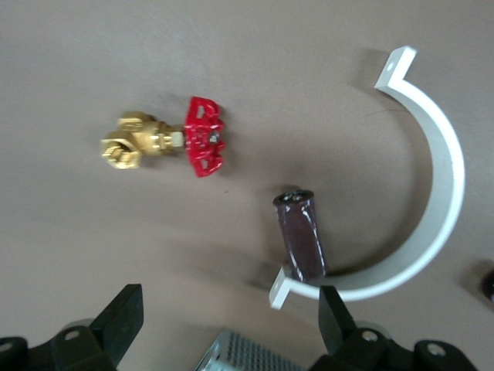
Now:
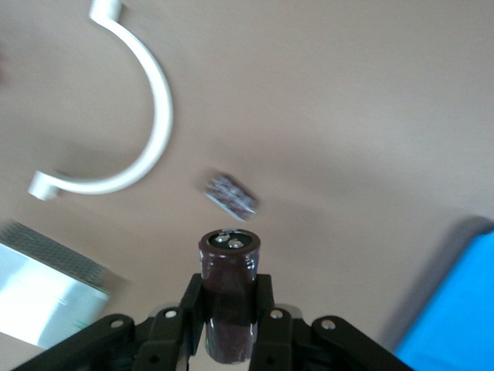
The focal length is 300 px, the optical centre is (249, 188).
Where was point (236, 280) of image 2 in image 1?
moved
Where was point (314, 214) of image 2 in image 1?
out of view
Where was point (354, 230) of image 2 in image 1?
out of view
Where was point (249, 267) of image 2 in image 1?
moved
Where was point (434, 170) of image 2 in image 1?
out of view
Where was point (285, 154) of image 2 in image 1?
out of view
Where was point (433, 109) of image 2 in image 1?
out of view
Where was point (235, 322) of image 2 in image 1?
moved
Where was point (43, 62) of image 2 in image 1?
[289, 140]
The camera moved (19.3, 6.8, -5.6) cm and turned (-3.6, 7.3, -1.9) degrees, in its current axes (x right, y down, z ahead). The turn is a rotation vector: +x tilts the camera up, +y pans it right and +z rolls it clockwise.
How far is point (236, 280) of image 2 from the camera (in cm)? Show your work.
In image 1: it moved, so can't triangulate
Depth ~ 14.1 cm
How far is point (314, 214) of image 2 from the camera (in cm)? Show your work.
In image 1: out of view, so can't triangulate
Depth ~ 34.7 cm
